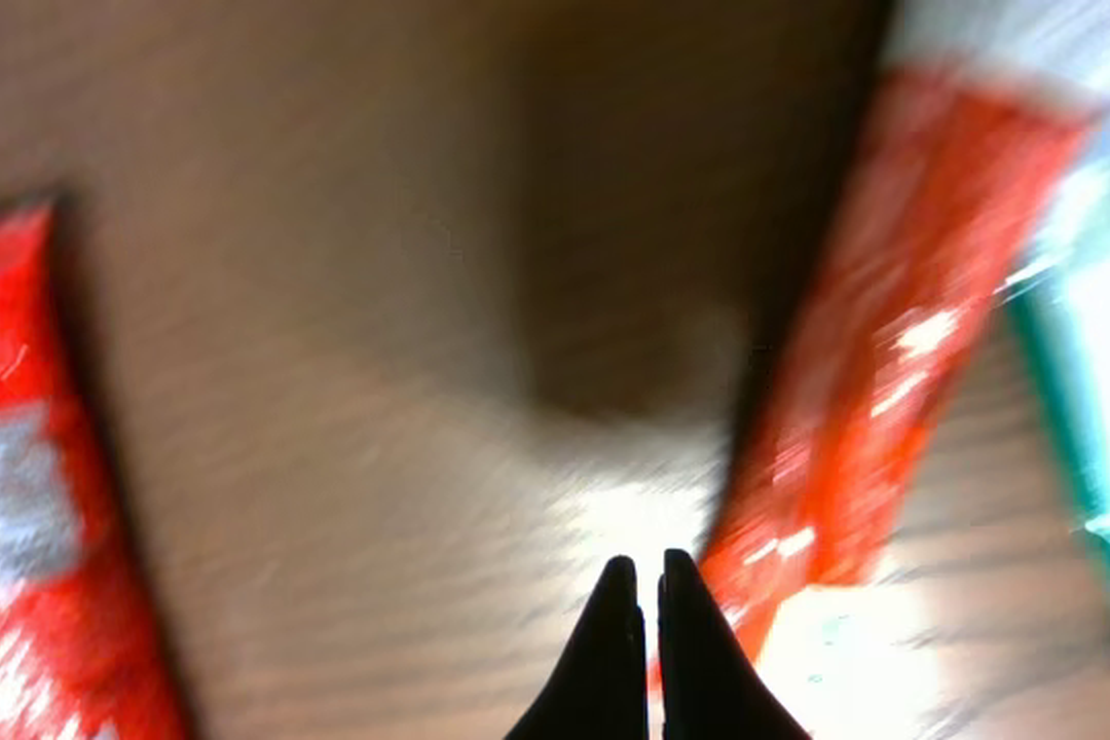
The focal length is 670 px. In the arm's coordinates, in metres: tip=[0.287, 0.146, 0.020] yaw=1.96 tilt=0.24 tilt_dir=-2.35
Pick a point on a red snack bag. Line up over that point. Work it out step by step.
Red snack bag: at (77, 681)
Where the gripper would land: (651, 517)
Error right in the image: about -0.105 m
Error up in the image: about -0.028 m
Image right, in the arm's axes = (cos(yaw), sin(yaw)) = (cos(1.96), sin(1.96)) = (-0.379, 0.925)
Image up, in the arm's axes = (-sin(yaw), cos(yaw)) = (-0.925, -0.379)
Move = error right * image right + error up * image up = -0.105 * (-0.379, 0.925) + (-0.028) * (-0.925, -0.379) = (0.066, -0.087) m
Goal = tip + move = (0.287, 0.146) + (0.066, -0.087) = (0.353, 0.059) m
Distance to move = sqrt(0.066^2 + (-0.087)^2) = 0.109 m
Lined up before the move (within 0.02 m)? 0.109 >= 0.02, so no
